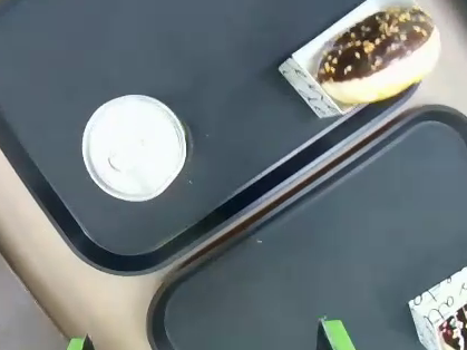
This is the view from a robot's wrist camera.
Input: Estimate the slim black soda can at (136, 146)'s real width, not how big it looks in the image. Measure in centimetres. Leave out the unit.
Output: 5.2
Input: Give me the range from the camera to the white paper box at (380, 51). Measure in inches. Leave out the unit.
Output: 8.1
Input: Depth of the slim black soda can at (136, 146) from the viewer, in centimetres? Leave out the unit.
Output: 19.4
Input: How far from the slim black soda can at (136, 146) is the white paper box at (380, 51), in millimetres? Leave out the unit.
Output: 152
